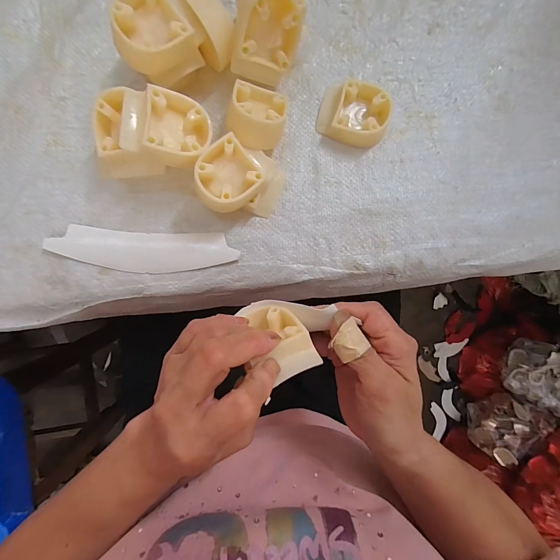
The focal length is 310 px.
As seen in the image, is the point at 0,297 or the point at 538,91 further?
the point at 538,91

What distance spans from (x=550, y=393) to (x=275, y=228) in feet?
3.220

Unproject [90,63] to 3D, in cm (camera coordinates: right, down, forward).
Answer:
(-16.4, -18.7, 26.4)

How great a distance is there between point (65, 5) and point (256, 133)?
0.694 feet

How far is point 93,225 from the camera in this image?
0.869ft

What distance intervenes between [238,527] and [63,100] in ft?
1.172

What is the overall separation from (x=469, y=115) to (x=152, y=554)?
42.8cm

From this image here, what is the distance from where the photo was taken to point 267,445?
26.3 cm

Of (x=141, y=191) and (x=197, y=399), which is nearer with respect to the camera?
(x=197, y=399)

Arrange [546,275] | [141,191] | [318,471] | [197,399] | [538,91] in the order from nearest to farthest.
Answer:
[197,399]
[318,471]
[141,191]
[538,91]
[546,275]

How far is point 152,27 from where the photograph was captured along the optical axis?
0.231 meters

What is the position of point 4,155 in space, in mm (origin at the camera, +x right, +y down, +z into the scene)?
(-232, -105, 257)

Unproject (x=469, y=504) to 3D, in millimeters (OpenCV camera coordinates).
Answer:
(140, 166, 226)

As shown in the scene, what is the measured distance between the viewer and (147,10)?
22.5 cm

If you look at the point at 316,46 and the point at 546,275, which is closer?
the point at 316,46

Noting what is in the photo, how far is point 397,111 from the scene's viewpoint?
0.287m

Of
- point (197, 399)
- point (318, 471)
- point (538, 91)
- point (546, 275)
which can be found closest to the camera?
point (197, 399)

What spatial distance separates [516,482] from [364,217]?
972 mm

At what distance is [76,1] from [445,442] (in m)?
1.295

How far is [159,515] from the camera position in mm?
218

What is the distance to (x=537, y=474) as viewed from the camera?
0.780 m

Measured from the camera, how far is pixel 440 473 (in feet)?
0.722

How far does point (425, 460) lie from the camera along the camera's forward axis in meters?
0.213
